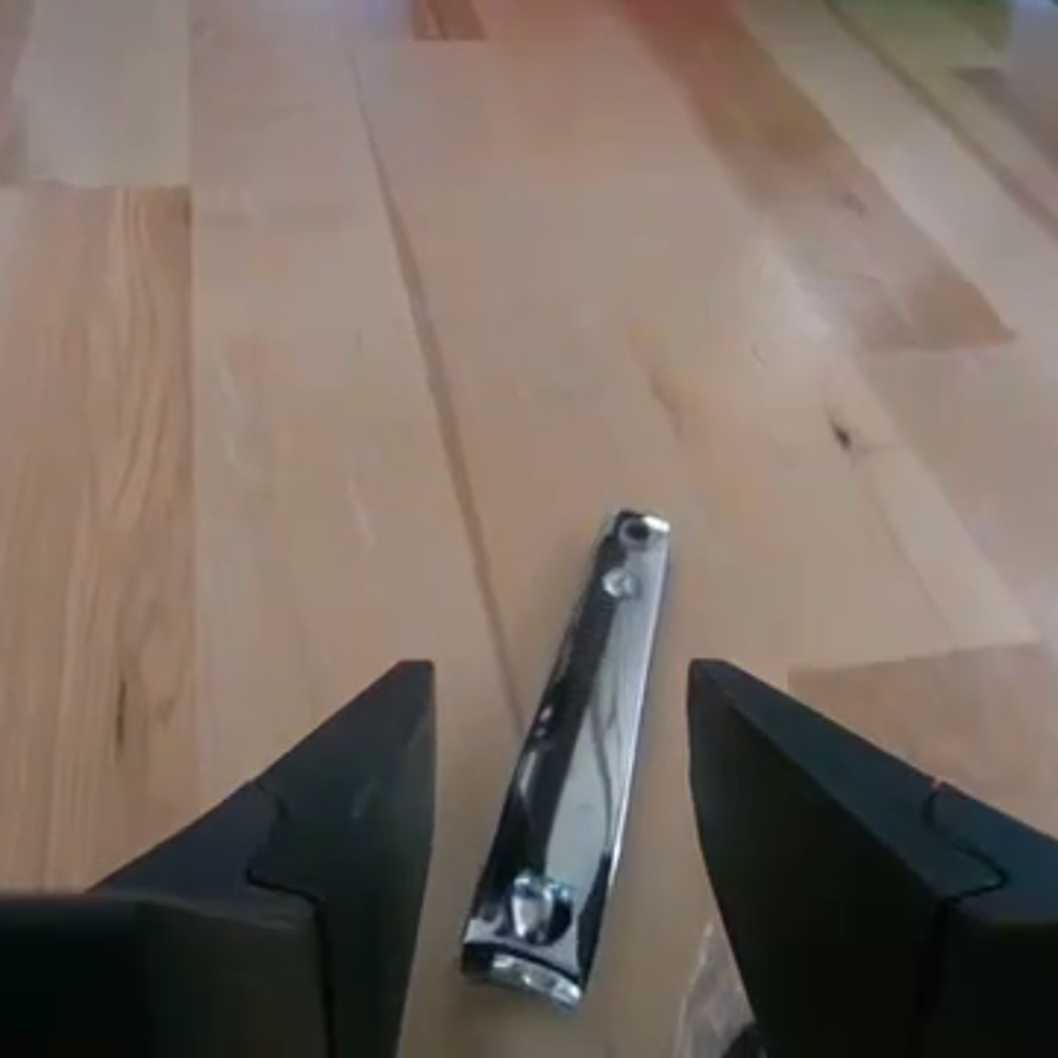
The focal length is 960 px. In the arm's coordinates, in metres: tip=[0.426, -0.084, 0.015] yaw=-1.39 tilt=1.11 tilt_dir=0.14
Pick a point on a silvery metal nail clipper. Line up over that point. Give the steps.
Silvery metal nail clipper: pixel (530, 936)
Spot straight below the gripper: (559, 770)
Gap right in the picture: about -0.005 m
Gap up in the picture: about -0.021 m
Picture right, in the arm's axes = (cos(yaw), sin(yaw)) = (cos(-1.39), sin(-1.39)) = (0.180, -0.984)
Picture up, in the arm's axes = (-sin(yaw), cos(yaw)) = (0.984, 0.180)
Move = gap right * picture right + gap up * picture up = -0.005 * (0.180, -0.984) + (-0.021) * (0.984, 0.180) = (-0.022, 0.001) m
Target = tip + move = (0.426, -0.084) + (-0.022, 0.001) = (0.404, -0.083) m
Distance to move = sqrt((-0.022)^2 + 0.001^2) = 0.022 m
Lined up to begin with (within 0.02 m)? 0.022 >= 0.02, so no
